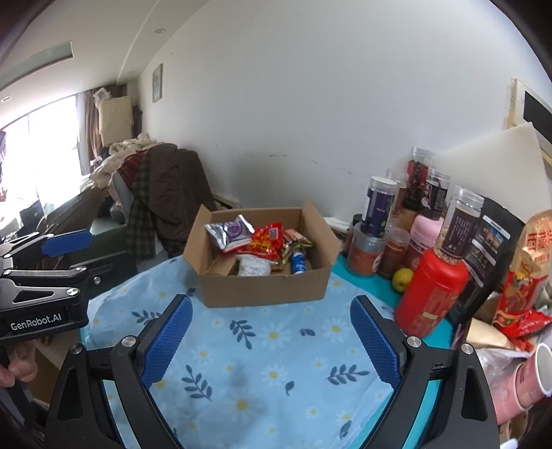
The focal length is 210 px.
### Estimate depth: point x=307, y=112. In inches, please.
24.6 inches

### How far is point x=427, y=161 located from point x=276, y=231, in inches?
16.0 inches

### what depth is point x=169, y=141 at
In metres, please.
1.560 metres

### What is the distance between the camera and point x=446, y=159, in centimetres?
36.2 centimetres

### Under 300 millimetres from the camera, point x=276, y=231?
nope

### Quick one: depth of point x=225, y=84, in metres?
0.844 metres

